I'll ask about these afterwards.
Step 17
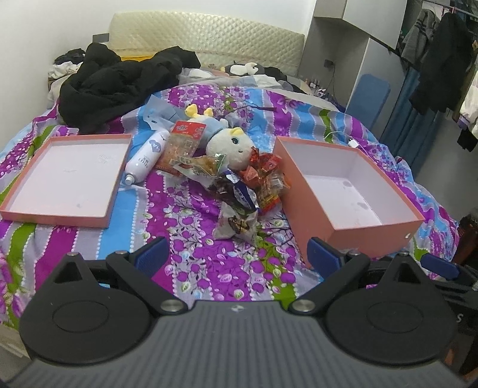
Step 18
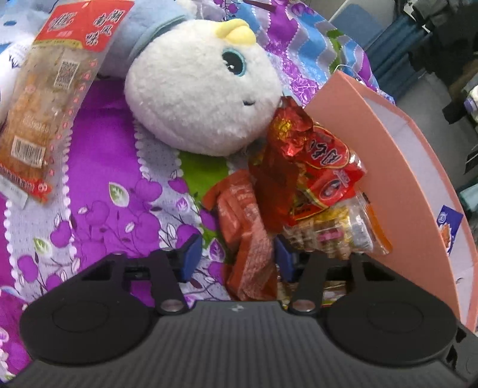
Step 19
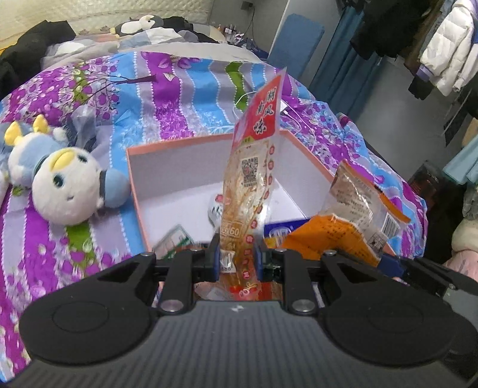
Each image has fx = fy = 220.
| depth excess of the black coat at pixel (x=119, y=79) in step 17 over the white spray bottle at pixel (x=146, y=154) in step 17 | 207 mm |
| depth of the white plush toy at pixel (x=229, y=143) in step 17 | 573 mm |
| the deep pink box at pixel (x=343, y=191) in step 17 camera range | 659 mm |
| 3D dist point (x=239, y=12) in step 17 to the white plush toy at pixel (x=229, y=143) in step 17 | 1849 mm |
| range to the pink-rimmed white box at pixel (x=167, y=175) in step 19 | 372 mm |
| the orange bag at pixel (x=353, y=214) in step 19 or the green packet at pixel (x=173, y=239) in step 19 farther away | The green packet |
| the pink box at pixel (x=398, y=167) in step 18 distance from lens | 149 mm |
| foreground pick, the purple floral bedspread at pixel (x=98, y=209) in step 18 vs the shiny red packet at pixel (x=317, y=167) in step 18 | The purple floral bedspread |
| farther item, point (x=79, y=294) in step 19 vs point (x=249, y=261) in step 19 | Point (x=249, y=261) in step 19 |
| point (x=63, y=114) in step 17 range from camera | 644 mm |
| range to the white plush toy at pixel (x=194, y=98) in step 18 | 137 mm |
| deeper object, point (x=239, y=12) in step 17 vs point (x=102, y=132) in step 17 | Point (x=239, y=12) in step 17 |
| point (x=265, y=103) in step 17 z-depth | 877 mm |
